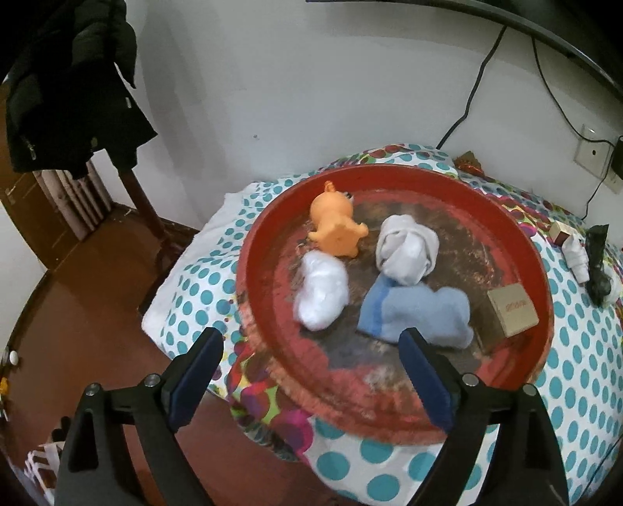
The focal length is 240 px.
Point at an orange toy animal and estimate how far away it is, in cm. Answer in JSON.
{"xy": [336, 236], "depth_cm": 22.4}
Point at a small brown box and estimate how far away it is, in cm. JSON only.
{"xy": [507, 311], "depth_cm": 14.0}
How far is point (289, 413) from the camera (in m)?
0.16
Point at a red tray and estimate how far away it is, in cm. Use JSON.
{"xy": [347, 376], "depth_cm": 17.1}
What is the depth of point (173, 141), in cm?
71.0
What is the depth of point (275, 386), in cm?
17.1
